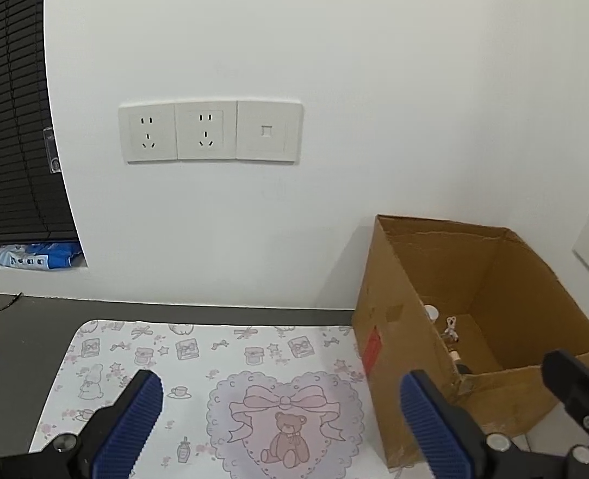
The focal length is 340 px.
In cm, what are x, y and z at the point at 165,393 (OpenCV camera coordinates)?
(-19.8, 23.2, 44.5)

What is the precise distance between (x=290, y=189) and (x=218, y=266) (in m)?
0.188

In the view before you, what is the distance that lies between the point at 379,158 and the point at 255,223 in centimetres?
21.7

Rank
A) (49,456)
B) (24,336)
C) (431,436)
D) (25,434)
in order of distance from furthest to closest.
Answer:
(24,336)
(25,434)
(431,436)
(49,456)

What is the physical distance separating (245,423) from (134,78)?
512mm

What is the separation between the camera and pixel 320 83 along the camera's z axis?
414 millimetres

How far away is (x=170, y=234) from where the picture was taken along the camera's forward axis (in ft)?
1.733

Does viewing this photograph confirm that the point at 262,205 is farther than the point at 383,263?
Yes

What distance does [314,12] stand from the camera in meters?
0.359

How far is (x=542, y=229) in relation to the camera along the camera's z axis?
445 mm

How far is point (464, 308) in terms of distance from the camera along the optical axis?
0.620 meters

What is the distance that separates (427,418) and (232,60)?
0.437 metres

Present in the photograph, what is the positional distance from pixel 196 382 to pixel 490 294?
21.91 inches

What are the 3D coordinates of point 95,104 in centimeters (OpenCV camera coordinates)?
(-28.3, -20.7, 39.7)

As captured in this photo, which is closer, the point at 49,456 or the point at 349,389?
the point at 49,456

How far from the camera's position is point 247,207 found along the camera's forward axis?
512 millimetres

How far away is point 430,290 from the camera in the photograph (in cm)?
58.9

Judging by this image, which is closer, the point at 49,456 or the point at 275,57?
the point at 49,456

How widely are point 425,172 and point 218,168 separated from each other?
31.3 centimetres

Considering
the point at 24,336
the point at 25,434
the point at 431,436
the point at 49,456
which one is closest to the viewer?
the point at 49,456

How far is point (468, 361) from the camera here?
0.518m

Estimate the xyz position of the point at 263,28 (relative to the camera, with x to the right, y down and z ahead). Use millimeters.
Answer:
(-36, -274, 369)

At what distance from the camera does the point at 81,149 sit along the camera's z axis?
0.431 m
